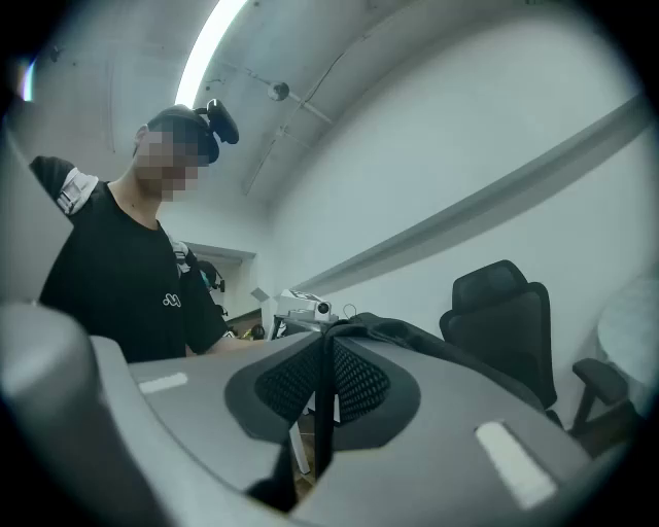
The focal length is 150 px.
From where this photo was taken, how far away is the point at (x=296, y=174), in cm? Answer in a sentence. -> The range from the camera to the point at (x=296, y=174) is 223.3 cm.
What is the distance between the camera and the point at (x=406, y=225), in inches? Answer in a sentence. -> From the viewpoint of this photo, the point at (x=406, y=225) is 33.1 in away.
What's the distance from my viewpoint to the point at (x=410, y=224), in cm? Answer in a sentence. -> From the viewpoint of this photo, the point at (x=410, y=224) is 82.0 cm away.
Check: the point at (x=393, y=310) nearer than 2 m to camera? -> Yes
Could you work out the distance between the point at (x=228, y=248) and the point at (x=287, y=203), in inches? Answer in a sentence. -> Going straight from the point at (x=228, y=248) to the point at (x=287, y=203) covers 46.4 in.
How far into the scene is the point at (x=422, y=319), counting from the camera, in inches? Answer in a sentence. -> The estimated depth of the point at (x=422, y=319) from the camera is 32.3 in.
